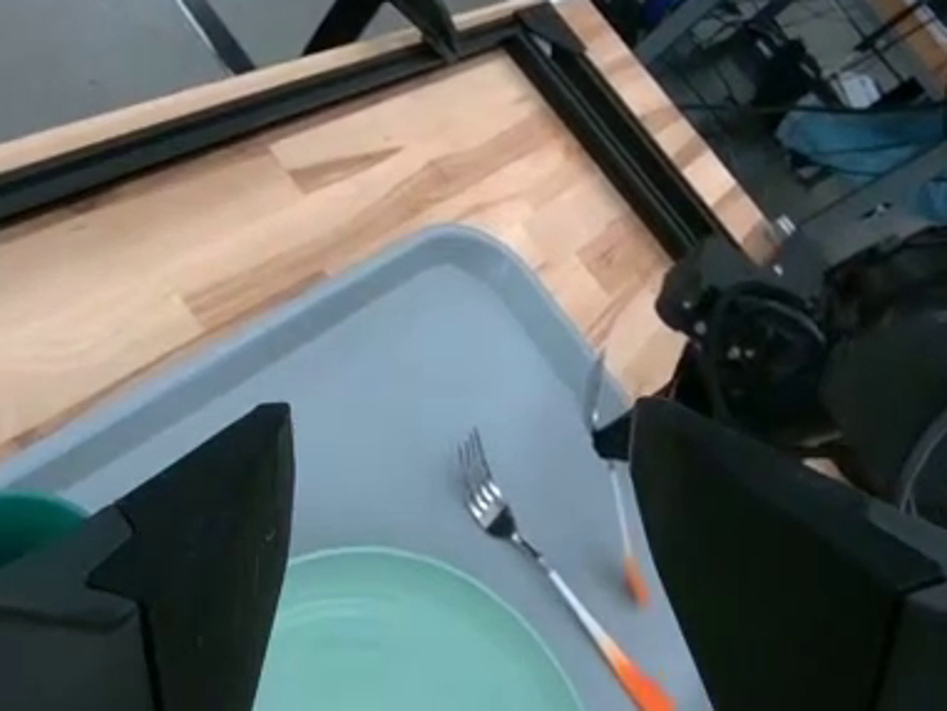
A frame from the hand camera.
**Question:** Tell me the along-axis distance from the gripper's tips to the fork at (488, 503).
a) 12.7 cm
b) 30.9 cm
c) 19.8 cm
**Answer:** b

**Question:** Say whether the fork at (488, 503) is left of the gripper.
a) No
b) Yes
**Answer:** a

